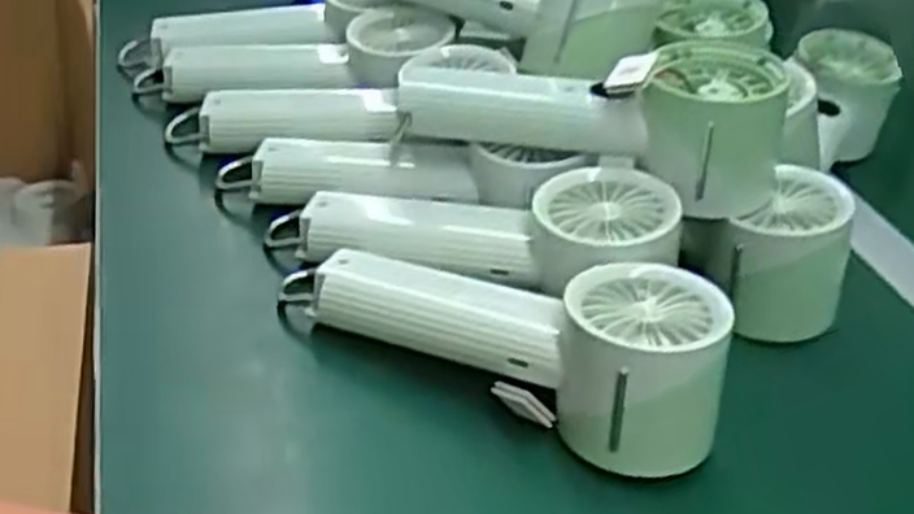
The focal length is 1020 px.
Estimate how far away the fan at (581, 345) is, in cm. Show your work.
Opposite edges: (277, 299), (725, 377)
Real span ≈ 18.9 cm
Span in the image = √((725 − 277)² + (377 − 299)²) = 455 px
Depth = focal length × real span / span in the image = 1020 × 18.9 / 455 = 42.4 cm
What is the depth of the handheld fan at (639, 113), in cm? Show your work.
Opposite edges: (397, 108), (782, 137)
Real span ≈ 17.7 cm
Span in the image = √((782 − 397)² + (137 − 108)²) = 386 px
Depth = focal length × real span / span in the image = 1020 × 17.7 / 386 = 46.8 cm
